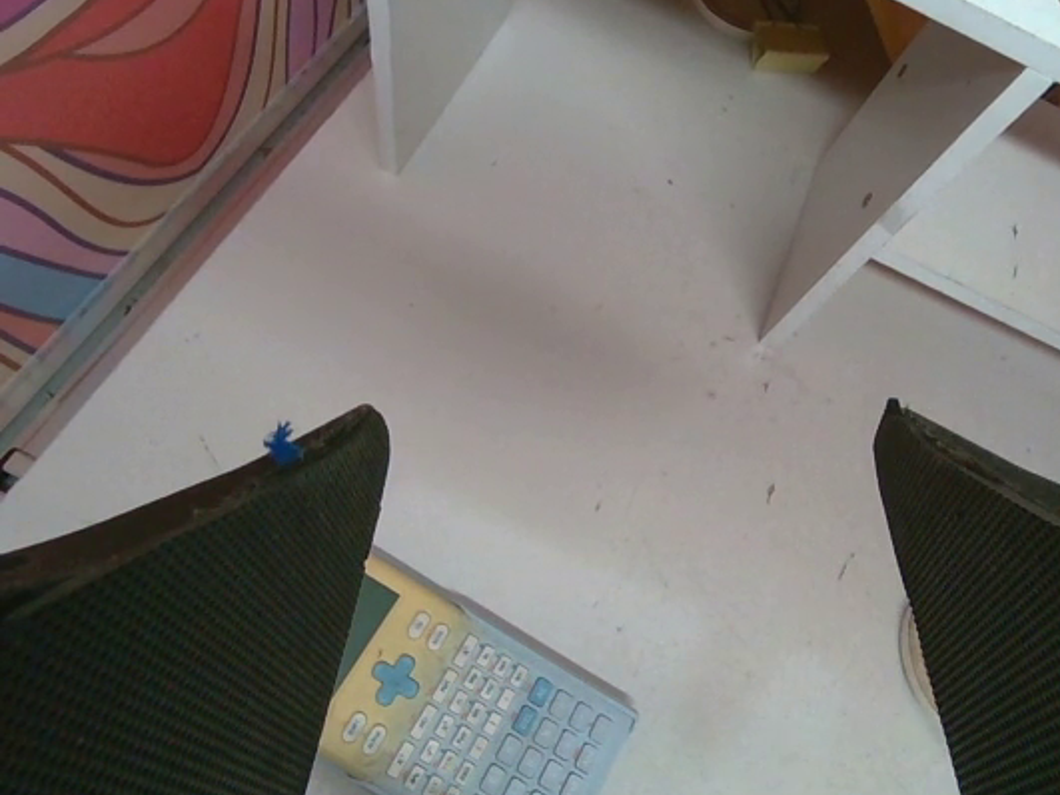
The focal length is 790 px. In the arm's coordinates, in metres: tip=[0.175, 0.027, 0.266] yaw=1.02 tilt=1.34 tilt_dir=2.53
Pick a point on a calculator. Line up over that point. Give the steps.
Calculator: pixel (454, 714)
Spot straight below the gripper: (498, 598)
Error right in the picture ≈ -0.017 m
Error up in the picture ≈ -0.050 m
Picture right, in the arm's axes = (cos(yaw), sin(yaw)) = (cos(1.02), sin(1.02)) = (0.523, 0.852)
Picture up, in the arm's axes = (-sin(yaw), cos(yaw)) = (-0.852, 0.523)
Move = error right × picture right + error up × picture up = -0.017 × (0.523, 0.852) + (-0.050) × (-0.852, 0.523) = (0.034, -0.041) m
Target = tip + move = (0.175, 0.027) + (0.034, -0.041) = (0.209, -0.014) m
Length of the move = √(0.034² + (-0.041)²) = 0.053 m
Lined up before the move (within 0.02 m)? 0.053 ≥ 0.02, so no
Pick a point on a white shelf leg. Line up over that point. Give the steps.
White shelf leg: pixel (951, 94)
Spot straight below the gripper: (498, 598)
Error right in the picture ≈ 0.156 m
Error up in the picture ≈ 0.180 m
Picture right, in the arm's axes = (cos(yaw), sin(yaw)) = (cos(1.02), sin(1.02)) = (0.523, 0.852)
Picture up, in the arm's axes = (-sin(yaw), cos(yaw)) = (-0.852, 0.523)
Move = error right × picture right + error up × picture up = 0.156 × (0.523, 0.852) + 0.180 × (-0.852, 0.523) = (-0.072, 0.227) m
Target = tip + move = (0.175, 0.027) + (-0.072, 0.227) = (0.103, 0.254) m
Length of the move = √((-0.072)² + 0.227²) = 0.238 m
Lined up before the move (within 0.02 m)? 0.238 ≥ 0.02, so no
